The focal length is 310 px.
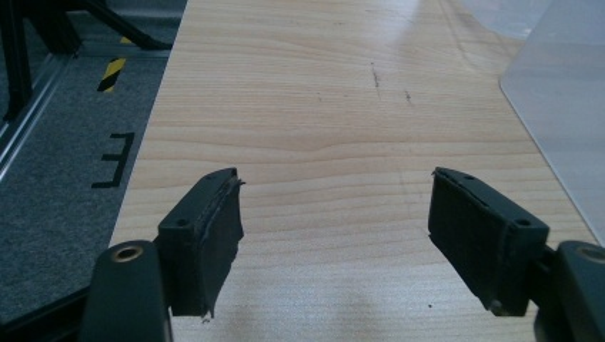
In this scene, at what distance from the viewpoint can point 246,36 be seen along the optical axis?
9.93 inches

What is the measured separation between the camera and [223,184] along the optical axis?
8.8 cm

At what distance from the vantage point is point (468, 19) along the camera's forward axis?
0.30 meters

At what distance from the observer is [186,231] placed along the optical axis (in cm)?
6.7

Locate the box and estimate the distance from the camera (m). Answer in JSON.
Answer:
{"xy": [564, 107], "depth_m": 0.187}

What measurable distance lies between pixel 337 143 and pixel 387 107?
0.05 m

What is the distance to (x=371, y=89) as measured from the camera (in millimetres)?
225

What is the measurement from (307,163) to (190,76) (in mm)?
110

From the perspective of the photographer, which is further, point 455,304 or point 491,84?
point 491,84

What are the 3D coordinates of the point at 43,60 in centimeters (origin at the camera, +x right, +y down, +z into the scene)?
(-97.3, -41.6, 115.3)

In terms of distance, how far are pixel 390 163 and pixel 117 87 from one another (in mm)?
1193

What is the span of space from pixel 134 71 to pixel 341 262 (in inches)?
49.88

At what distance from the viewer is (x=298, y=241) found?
0.503 feet

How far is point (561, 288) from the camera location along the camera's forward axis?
6.2cm

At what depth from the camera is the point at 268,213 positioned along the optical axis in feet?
0.53

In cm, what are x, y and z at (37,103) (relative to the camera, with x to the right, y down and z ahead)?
(-88.6, -22.8, 102.7)

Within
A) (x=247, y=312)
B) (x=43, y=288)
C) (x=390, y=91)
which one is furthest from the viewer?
(x=43, y=288)

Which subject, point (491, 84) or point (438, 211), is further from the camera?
point (491, 84)
